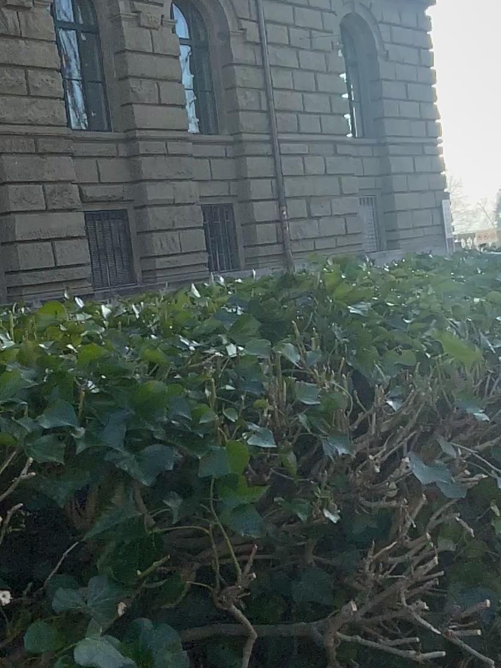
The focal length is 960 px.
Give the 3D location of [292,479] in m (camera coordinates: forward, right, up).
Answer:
(1.25, 0.05, -0.19)

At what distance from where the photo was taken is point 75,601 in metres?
0.90

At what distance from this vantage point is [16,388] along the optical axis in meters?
1.04

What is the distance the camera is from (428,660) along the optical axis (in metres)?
1.40

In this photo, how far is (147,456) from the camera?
1.03 meters

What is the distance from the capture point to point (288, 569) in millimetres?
1435

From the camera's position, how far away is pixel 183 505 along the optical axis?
1.08 metres

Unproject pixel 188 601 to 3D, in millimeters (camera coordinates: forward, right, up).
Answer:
(1282, -81, -351)

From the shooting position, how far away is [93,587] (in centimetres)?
91

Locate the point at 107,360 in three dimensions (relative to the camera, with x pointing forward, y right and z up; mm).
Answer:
(1146, -170, -32)

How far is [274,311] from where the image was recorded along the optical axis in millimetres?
1545

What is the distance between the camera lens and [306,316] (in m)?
1.54
